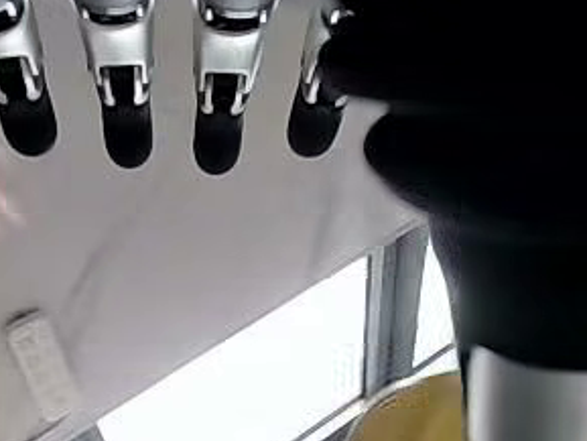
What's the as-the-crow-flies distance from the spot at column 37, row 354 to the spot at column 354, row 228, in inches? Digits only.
25.2
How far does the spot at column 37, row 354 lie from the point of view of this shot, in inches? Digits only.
33.9
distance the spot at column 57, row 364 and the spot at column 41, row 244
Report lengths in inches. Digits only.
7.5
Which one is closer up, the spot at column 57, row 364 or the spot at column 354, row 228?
spot at column 57, row 364
